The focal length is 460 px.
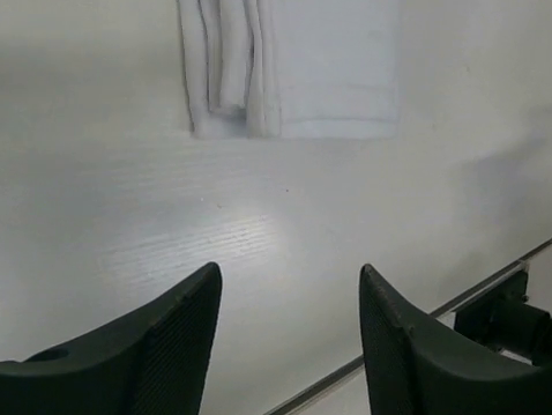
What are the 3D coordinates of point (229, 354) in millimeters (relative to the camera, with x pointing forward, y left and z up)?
(296, 30, -96)

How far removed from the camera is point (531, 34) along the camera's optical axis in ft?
1.61

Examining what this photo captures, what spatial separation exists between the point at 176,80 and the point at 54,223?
91 mm

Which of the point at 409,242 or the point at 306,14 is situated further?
the point at 409,242

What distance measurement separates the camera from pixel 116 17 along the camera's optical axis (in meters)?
0.21

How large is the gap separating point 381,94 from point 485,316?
14.22 inches

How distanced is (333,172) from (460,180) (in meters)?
0.19

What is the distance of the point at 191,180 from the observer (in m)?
0.25

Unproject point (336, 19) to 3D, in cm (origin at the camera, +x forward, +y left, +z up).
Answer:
(27.1, -3.6, 11.2)

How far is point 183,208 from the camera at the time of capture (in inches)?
9.98

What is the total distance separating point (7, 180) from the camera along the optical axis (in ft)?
0.65

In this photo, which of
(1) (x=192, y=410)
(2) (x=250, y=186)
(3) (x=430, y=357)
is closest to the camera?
(3) (x=430, y=357)

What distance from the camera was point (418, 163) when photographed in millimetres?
395

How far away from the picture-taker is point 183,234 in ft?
0.84

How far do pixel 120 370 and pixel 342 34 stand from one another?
251 mm

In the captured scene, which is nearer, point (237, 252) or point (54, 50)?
point (54, 50)

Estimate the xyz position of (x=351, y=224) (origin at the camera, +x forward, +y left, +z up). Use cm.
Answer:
(35.0, -5.9, -1.4)

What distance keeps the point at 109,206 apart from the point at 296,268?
0.14 metres

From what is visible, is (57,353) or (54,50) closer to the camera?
(57,353)

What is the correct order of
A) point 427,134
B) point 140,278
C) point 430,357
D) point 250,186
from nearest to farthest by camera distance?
1. point 430,357
2. point 140,278
3. point 250,186
4. point 427,134

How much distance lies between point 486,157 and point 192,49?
363 mm

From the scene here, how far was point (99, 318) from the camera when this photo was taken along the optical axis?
228mm

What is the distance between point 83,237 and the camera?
22.2 cm
